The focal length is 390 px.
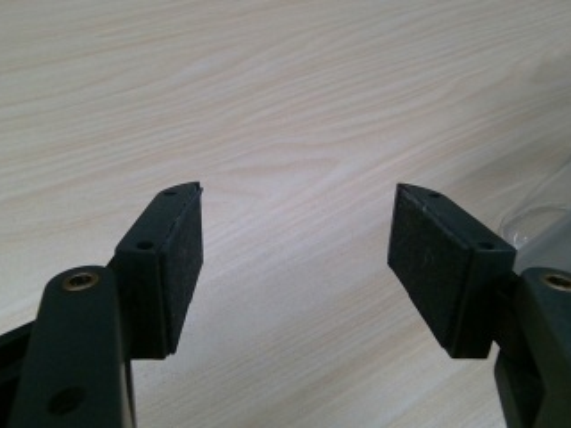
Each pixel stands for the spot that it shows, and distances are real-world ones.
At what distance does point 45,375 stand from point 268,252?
0.507 feet

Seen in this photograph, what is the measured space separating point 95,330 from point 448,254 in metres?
0.07

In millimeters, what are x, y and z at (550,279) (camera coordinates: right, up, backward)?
(51, -13, -76)

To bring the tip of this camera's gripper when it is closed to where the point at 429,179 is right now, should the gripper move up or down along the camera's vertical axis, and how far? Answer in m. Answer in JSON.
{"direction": "up", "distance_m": 0.024}

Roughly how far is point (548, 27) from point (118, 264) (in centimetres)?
45.5

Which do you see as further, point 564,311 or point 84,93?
point 84,93

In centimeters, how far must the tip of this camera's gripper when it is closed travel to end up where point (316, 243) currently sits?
9.9

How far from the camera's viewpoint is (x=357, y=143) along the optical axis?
257 millimetres

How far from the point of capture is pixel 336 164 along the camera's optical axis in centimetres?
24.4

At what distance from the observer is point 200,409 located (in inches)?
6.24

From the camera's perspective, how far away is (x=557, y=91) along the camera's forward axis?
0.32 m

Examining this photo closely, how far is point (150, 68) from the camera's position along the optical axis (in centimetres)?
27.6

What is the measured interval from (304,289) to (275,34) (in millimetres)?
223

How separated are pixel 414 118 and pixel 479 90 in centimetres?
7.2

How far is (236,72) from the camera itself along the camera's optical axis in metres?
0.28

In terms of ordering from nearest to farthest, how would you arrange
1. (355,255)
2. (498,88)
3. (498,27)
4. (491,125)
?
(355,255) → (491,125) → (498,88) → (498,27)

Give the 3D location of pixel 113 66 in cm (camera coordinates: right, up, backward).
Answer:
(-12.4, 10.6, -27.3)

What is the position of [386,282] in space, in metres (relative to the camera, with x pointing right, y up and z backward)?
(0.052, -0.035, -0.201)

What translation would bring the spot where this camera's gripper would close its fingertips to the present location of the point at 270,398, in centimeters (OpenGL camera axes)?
(-1.3, -7.6, -5.2)

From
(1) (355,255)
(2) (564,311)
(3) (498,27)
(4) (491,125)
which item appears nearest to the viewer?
(2) (564,311)

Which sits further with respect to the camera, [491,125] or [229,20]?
[229,20]

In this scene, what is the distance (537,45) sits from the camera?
0.35 meters

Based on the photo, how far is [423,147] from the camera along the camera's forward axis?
26.2cm

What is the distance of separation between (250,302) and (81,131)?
153mm

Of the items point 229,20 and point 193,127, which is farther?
point 229,20

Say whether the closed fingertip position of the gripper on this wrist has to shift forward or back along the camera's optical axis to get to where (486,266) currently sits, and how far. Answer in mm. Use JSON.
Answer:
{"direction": "back", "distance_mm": 32}

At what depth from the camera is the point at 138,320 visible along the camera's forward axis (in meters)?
0.08
